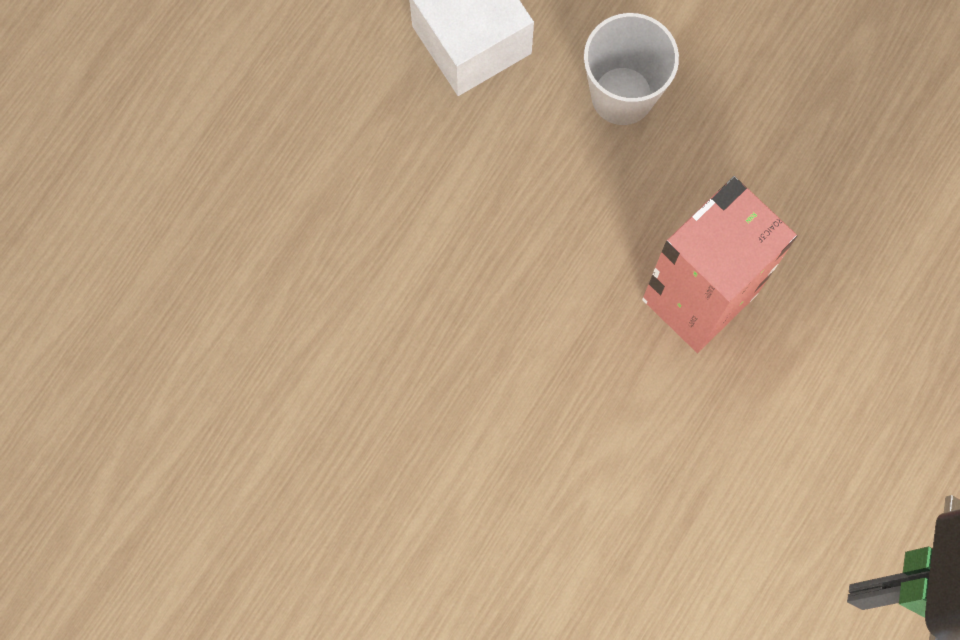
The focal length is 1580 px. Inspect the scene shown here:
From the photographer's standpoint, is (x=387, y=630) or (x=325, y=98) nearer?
(x=387, y=630)

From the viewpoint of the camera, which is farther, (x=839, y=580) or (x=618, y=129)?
(x=618, y=129)

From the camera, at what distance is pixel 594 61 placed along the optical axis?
52.19 inches

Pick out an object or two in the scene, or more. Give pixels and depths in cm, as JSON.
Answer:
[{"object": "box", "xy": [717, 263], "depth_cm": 114.7}]

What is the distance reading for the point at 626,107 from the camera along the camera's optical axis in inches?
51.06

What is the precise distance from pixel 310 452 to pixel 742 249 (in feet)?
1.295

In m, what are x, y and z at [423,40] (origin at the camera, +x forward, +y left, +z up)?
(1.371, 0.049, 0.242)

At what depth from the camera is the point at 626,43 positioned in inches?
52.43

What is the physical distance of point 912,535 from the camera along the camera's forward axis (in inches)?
50.43

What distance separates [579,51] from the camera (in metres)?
1.377

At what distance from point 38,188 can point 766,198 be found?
2.033 feet

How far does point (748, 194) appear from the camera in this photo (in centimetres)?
115.9

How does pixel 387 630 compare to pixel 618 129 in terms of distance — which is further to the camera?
pixel 618 129

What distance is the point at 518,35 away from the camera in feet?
4.327

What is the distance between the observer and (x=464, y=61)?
1303 millimetres

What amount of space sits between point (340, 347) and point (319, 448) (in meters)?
0.086

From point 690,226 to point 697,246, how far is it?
0.62 inches

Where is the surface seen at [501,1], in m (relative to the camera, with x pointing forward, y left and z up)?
(1.314, -0.018, 0.264)
